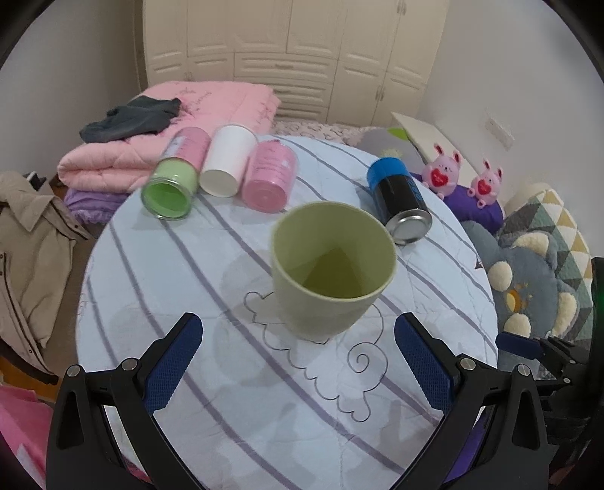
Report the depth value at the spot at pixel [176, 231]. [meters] Maybe 0.253 meters.
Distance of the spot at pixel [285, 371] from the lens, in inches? The spot at pixel [285, 371] sits about 7.0 inches away.
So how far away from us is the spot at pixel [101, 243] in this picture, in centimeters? Maybe 22.8 centimeters.
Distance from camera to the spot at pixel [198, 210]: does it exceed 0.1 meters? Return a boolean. true
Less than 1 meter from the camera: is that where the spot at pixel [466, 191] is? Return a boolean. true
